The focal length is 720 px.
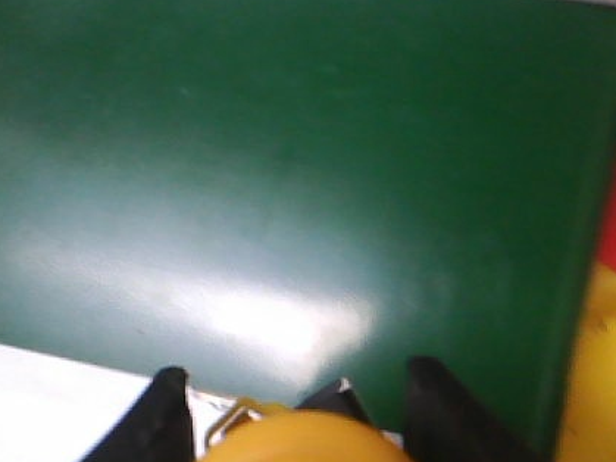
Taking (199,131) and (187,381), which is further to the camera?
(199,131)

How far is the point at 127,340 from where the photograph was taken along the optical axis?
0.754 ft

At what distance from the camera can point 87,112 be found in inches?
9.59

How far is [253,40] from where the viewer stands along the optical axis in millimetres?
242

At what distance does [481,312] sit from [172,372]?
13.1 cm

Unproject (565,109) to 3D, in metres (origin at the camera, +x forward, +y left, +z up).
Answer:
(0.227, -0.080, 0.038)

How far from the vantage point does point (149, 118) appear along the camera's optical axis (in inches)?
9.50

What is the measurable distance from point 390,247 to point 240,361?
5.8 centimetres

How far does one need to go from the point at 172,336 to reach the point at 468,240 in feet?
0.318

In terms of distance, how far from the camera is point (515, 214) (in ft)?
0.734

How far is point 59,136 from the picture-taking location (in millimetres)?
243

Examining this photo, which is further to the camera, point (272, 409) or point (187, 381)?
point (272, 409)

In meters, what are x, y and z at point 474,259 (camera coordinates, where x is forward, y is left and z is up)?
(0.223, -0.051, -0.009)

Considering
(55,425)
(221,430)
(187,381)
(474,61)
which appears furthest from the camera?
(55,425)

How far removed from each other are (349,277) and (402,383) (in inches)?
1.40

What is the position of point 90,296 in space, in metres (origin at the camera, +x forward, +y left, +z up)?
(0.233, 0.070, -0.021)

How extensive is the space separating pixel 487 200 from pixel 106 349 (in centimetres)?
12.8

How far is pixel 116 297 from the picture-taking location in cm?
23.2

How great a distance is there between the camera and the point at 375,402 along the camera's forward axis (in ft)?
0.718

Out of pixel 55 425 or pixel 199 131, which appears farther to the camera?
pixel 55 425

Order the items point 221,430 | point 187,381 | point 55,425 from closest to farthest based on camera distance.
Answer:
point 187,381 → point 221,430 → point 55,425

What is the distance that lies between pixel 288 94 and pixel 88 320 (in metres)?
0.098

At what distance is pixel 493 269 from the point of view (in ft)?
0.727
